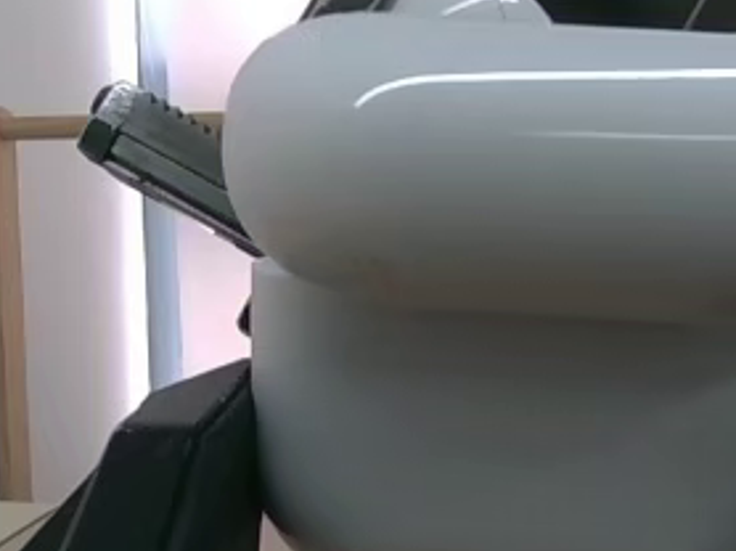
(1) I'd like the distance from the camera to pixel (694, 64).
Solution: 7.4 cm.
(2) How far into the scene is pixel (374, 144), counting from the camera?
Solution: 7.3 cm.
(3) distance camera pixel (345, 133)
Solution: 7.4 cm.
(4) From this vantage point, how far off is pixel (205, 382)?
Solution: 9.5 cm.
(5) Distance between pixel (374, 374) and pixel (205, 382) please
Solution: 1.8 cm.
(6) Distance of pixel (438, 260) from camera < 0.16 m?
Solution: Yes.
